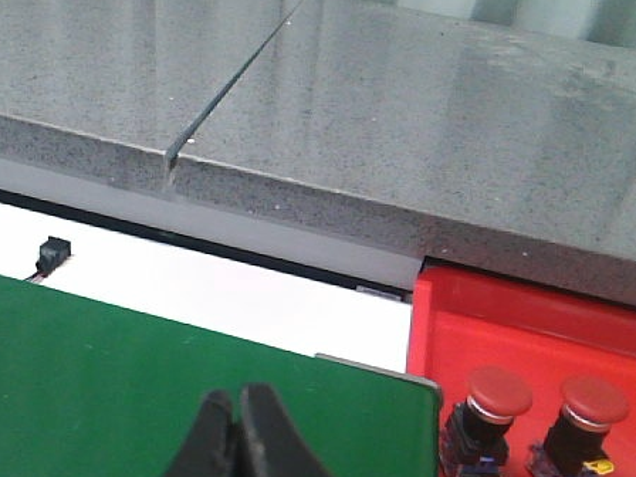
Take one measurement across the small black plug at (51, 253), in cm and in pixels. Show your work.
Real size ≈ 3.5 cm
Edges: (37, 268), (65, 240)
Apparent size = sqrt((65 - 37)^2 + (268 - 240)^2) = 40 px
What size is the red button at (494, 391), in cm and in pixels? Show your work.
Real size ≈ 3.5 cm
Edges: (470, 391), (530, 391)
Apparent size = 530 - 470 = 60 px
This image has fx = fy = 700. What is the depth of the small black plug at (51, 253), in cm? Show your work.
Depth = focal length * real size / apparent size = 700 * 3.5 / 40 = 61.2 cm
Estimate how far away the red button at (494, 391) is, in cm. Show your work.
Depth = focal length * real size / apparent size = 700 * 3.5 / 60 = 40.8 cm
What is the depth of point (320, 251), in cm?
60.5
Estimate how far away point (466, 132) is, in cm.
68.9
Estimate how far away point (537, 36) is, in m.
1.023
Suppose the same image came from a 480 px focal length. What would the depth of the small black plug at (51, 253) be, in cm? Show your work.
Depth = focal length * real size / apparent size = 480 * 3.5 / 40 = 42.0 cm
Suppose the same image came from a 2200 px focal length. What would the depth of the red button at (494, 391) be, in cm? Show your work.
Depth = focal length * real size / apparent size = 2200 * 3.5 / 60 = 128.3 cm
